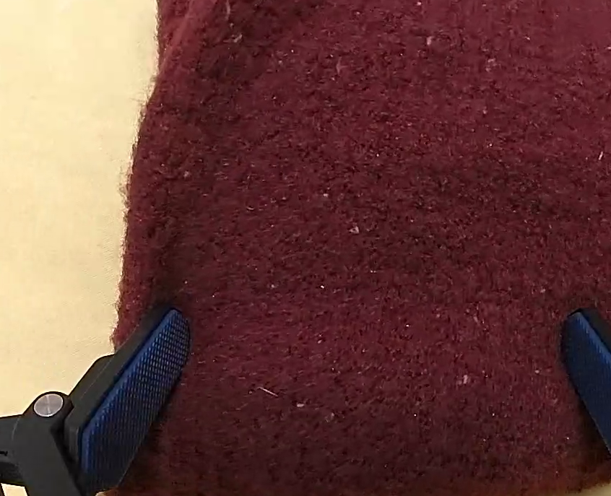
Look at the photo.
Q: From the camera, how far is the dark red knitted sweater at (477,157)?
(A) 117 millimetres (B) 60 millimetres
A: A
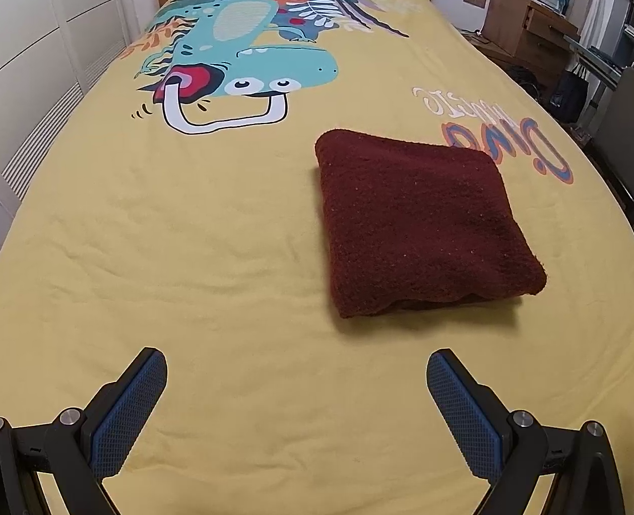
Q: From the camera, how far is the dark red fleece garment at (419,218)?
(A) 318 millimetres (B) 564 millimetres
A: A
